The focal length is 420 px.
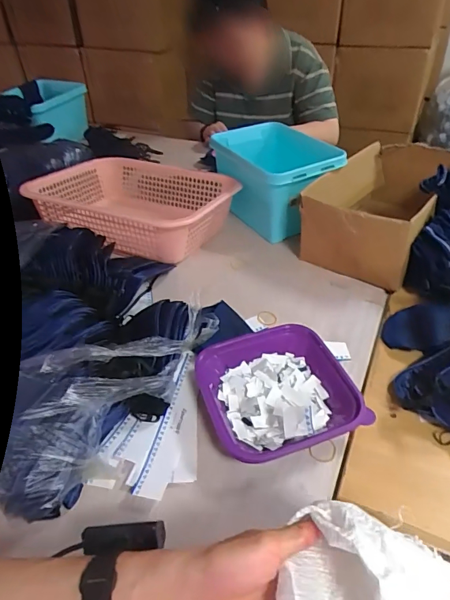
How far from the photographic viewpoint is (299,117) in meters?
1.375

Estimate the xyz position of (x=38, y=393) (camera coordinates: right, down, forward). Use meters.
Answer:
(-0.211, 0.105, 0.480)

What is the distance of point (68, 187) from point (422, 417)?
0.847 metres

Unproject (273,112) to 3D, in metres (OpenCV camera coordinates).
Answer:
(0.159, -0.619, 1.404)

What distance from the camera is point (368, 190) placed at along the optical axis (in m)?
0.988

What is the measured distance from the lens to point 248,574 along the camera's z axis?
1.008ft

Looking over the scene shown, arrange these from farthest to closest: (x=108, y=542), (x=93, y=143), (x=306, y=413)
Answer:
(x=93, y=143), (x=306, y=413), (x=108, y=542)

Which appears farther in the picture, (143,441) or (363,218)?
(363,218)

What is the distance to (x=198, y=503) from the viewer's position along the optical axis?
0.474 m

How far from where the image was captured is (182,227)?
28.41 inches

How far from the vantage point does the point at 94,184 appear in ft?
3.349

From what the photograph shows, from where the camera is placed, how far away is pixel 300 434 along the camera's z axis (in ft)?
1.595

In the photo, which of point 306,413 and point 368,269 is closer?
point 306,413

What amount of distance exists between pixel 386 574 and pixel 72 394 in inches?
13.86

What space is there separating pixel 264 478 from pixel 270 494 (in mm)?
19

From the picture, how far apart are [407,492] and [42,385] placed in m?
0.430

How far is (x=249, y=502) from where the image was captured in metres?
0.475

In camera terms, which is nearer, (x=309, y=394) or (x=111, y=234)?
(x=309, y=394)

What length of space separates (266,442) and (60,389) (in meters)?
0.249

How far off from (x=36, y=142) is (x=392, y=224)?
948mm

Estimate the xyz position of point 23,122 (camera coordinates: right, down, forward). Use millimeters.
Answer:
(-565, -498, 1189)

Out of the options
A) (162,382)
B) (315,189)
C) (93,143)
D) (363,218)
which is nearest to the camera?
(162,382)

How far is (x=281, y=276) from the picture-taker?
30.79 inches
